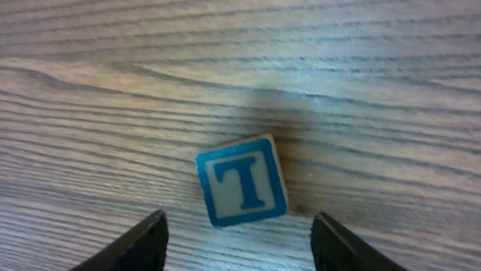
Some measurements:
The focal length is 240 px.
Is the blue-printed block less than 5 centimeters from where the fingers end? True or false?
true
